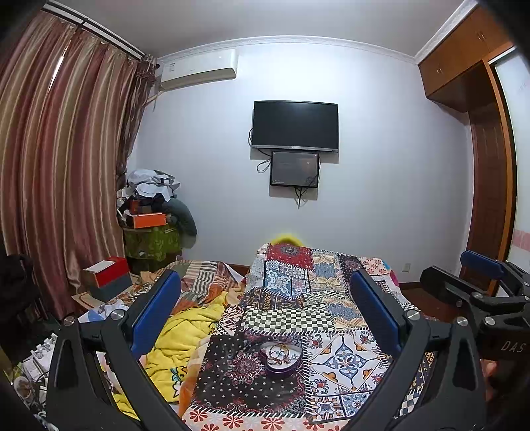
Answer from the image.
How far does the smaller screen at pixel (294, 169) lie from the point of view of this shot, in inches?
~64.2 inches
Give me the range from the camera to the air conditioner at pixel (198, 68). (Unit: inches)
~61.3 inches
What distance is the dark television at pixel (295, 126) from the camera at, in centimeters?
~158.7 centimeters
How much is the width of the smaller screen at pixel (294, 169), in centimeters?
~38.8 centimeters
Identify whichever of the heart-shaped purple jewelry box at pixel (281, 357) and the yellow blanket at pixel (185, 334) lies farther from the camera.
the yellow blanket
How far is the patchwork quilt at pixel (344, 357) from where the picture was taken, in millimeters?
~380 millimeters
